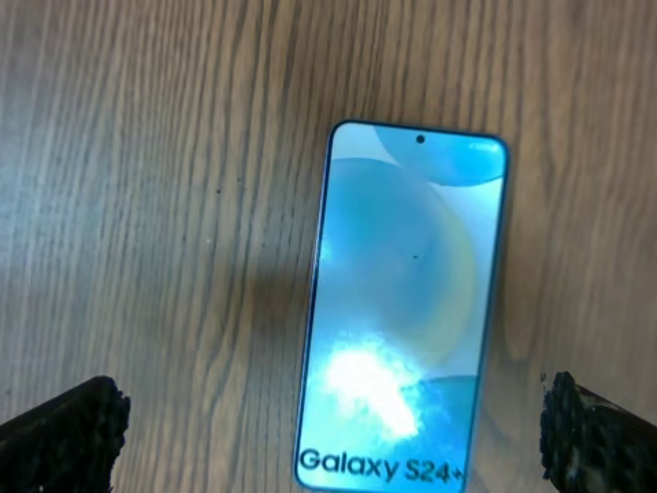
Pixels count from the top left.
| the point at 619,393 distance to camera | 19.7 cm. |
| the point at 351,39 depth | 18.9 cm. |
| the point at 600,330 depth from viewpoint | 19.5 cm. |
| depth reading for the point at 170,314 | 19.4 cm. |
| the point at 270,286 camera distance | 19.3 cm. |
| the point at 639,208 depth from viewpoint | 19.3 cm. |
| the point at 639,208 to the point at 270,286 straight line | 16.7 cm. |
